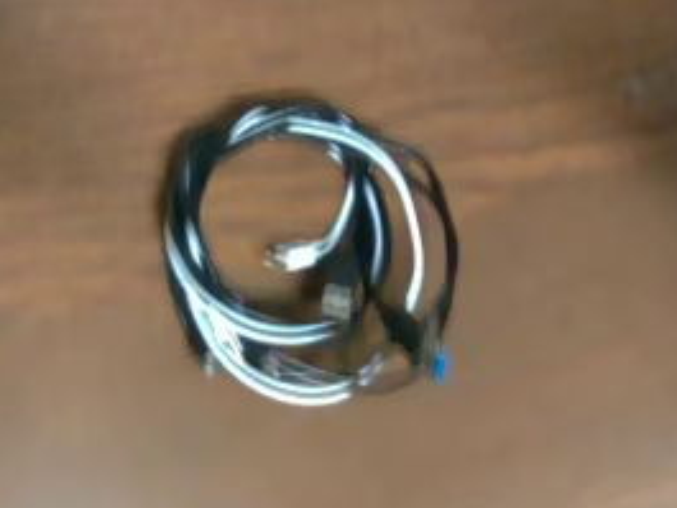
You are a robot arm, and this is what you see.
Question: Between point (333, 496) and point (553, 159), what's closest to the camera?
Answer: point (333, 496)

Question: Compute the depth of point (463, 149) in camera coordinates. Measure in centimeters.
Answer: 46 centimeters

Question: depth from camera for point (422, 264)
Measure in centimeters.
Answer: 43 centimeters

